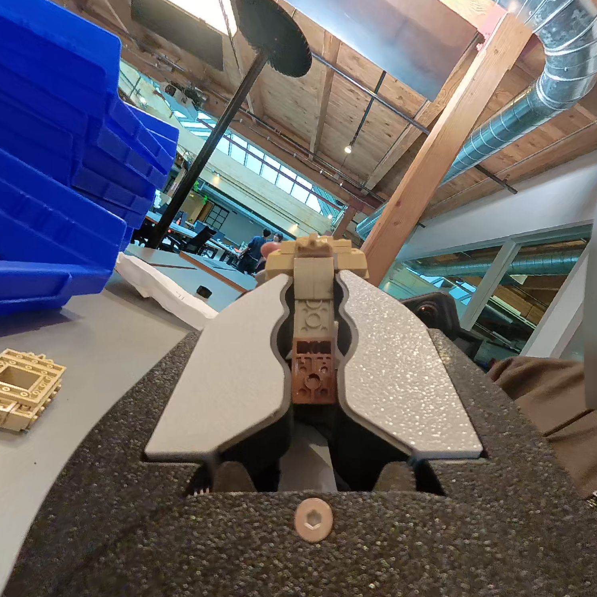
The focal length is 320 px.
Q: Quick one: depth of the small brick model near (313, 315)?
A: The distance from the camera to the small brick model near (313, 315) is 0.128 m.
Q: What's the range from the camera to the crumpled white sheet near (165, 290)?
A: The estimated depth of the crumpled white sheet near (165, 290) from the camera is 0.468 m.
Q: Say which is nearer to the lens: the grey table near (15, 477) or point (498, 155).
A: Between the grey table near (15, 477) and point (498, 155), the one that comes first in depth is the grey table near (15, 477).
Q: Estimate the true distance between the small brick model near (313, 315) and the grey table near (15, 477).
A: The vector from the small brick model near (313, 315) to the grey table near (15, 477) has a length of 0.152 m.
Q: Roughly how far is the crumpled white sheet near (165, 290) from point (498, 155) in the actual scene?
A: A straight line from the crumpled white sheet near (165, 290) to point (498, 155) would be 4.229 m long.
Q: does point (318, 292) sit further than 0.2 m away from the lens
A: No.
Q: Give me the direct distance from point (503, 259) to point (100, 119).
A: The real-world distance between point (503, 259) and point (100, 119) is approximately 3.375 m.
